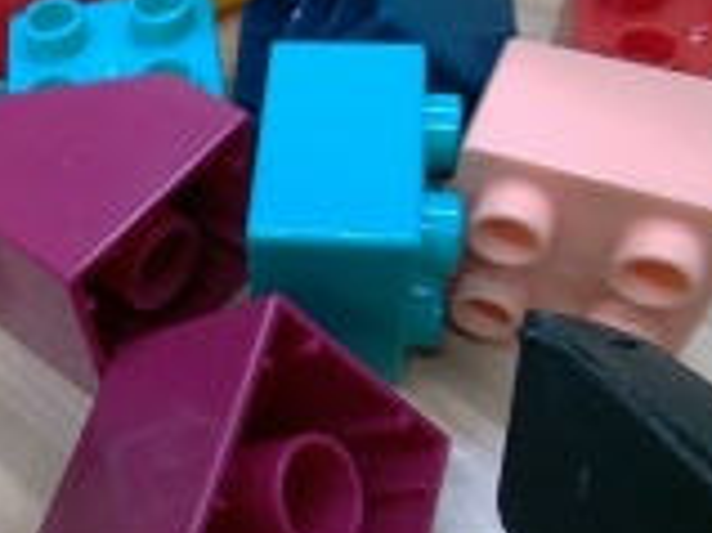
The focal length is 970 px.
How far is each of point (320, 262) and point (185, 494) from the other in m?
0.036

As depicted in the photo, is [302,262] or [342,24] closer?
[302,262]

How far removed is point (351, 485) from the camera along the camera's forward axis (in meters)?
0.090

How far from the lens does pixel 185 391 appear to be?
0.089m

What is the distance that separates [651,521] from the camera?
81mm

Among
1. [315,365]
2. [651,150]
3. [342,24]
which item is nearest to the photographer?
[315,365]

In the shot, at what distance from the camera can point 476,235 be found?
120 millimetres

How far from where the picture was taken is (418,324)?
0.124 m

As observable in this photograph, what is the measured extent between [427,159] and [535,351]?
0.033 metres

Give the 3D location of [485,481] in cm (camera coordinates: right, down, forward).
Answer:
(1.6, 2.7, 12.7)

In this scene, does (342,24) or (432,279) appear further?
(342,24)

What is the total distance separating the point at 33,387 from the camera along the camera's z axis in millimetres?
131

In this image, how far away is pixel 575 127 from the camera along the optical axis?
11.8 centimetres

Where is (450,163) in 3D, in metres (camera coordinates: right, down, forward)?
(0.010, -0.012, 0.123)

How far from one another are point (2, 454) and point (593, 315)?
7.8cm

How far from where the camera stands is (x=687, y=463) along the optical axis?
0.078 m

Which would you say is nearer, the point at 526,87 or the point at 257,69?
the point at 526,87

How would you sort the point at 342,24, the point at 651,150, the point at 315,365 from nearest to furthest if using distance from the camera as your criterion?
1. the point at 315,365
2. the point at 651,150
3. the point at 342,24

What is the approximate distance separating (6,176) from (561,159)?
0.209 ft

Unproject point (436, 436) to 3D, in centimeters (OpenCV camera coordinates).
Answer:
(0.7, 1.7, 9.8)

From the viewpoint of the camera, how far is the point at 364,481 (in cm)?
10.7

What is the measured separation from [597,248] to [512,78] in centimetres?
2.2

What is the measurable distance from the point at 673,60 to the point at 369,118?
0.045 meters
